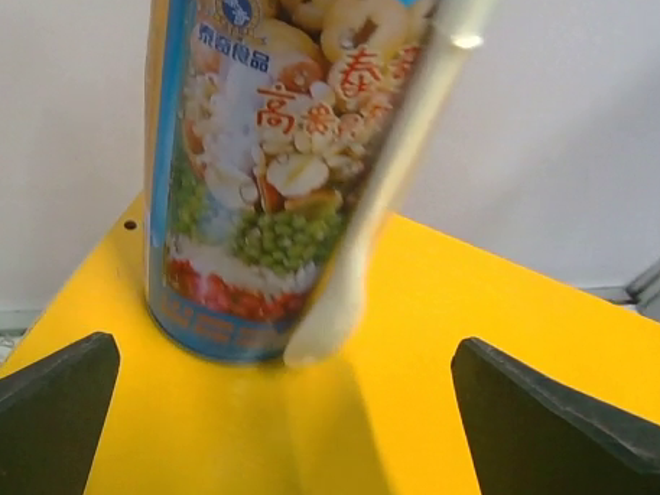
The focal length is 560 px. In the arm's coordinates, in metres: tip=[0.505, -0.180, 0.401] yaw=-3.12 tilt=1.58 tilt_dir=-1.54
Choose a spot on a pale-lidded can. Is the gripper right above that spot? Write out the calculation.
Pale-lidded can: at (293, 28)
Where the gripper would land: (245, 420)
Offset right in the image ~ -0.016 m (as if seen from straight overhead; perspective puts the point's pixel right of the landing spot)
Offset up in the image ~ 0.018 m
Image right, in the arm's axes = (cos(yaw), sin(yaw)) = (cos(-3.12), sin(-3.12)) = (-1.000, -0.022)
Image up, in the arm's axes = (-sin(yaw), cos(yaw)) = (0.022, -1.000)
Move = offset right * image right + offset up * image up = -0.016 * (-1.000, -0.022) + 0.018 * (0.022, -1.000) = (0.016, -0.018) m
Goal = tip + move = (0.505, -0.180) + (0.016, -0.018) = (0.521, -0.198) m
Distance to move = sqrt(0.016**2 + (-0.018)**2) = 0.024 m
Lined up (within 0.02 m)? 0.024 >= 0.02, so no
